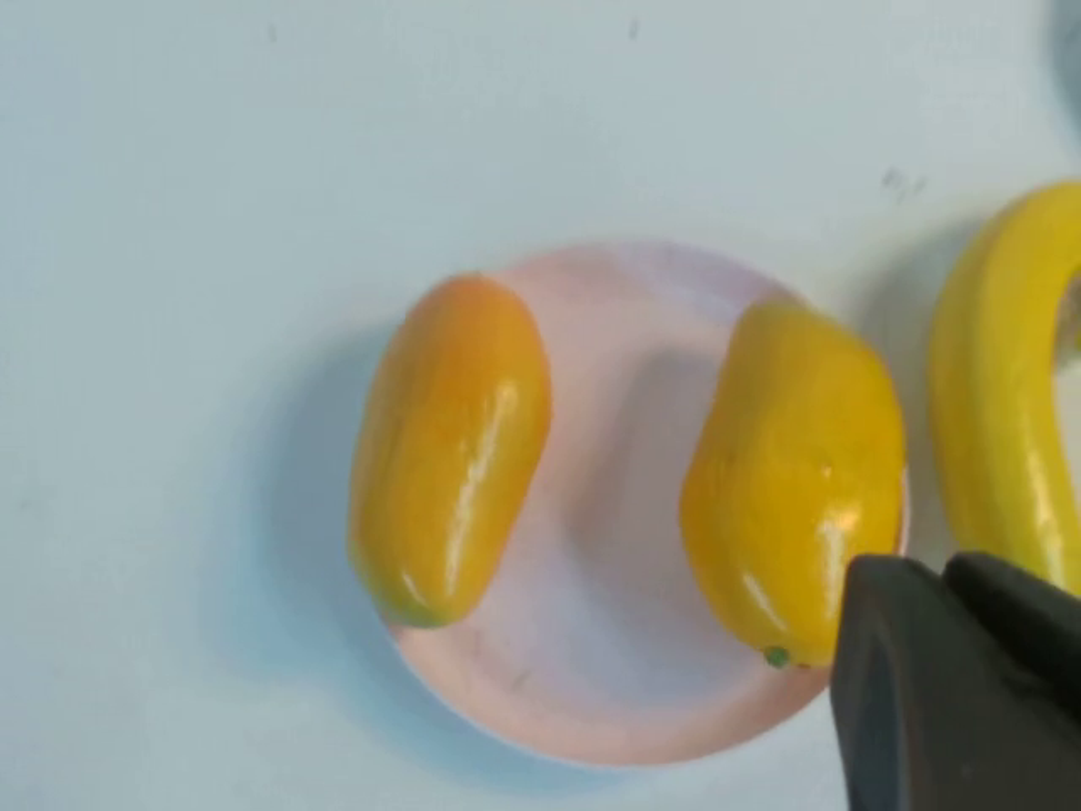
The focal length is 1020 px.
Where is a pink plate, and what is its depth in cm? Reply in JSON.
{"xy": [595, 658], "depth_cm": 33.5}
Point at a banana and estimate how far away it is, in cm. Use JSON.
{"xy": [1004, 325], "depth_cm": 32.5}
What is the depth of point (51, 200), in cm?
42.7
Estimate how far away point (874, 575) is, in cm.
10.6
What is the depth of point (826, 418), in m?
0.298
